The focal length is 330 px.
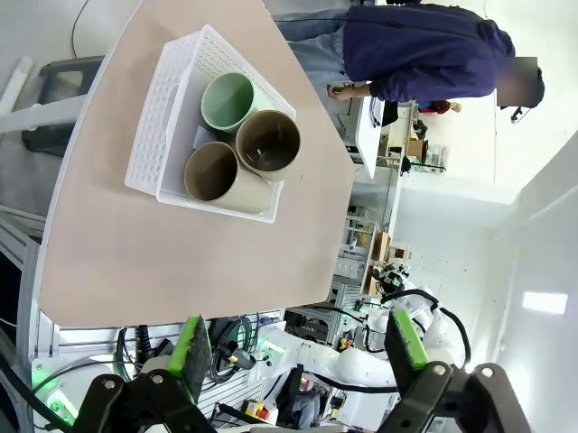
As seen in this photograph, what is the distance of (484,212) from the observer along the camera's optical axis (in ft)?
13.073

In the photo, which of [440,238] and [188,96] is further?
[440,238]

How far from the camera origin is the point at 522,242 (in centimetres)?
339.6

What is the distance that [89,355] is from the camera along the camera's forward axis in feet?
1.627

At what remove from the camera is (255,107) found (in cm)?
42.3

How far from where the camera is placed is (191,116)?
46.1cm

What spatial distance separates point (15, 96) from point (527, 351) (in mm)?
4594

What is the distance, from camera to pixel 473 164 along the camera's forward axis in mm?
3891

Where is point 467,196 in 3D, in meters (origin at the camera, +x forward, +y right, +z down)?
(3.934, 2.500, -0.370)

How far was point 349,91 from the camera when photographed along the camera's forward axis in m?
1.270

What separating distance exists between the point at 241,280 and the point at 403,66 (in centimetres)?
98.5

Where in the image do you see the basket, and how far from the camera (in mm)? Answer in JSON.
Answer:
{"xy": [150, 117], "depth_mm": 384}

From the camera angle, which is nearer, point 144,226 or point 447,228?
point 144,226

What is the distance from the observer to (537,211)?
3174 millimetres

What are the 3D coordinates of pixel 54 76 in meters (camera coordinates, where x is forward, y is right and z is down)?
(0.912, -0.836, -0.543)

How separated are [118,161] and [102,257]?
0.406 ft

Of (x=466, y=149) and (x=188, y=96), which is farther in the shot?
(x=466, y=149)

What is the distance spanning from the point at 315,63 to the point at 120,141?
1116mm
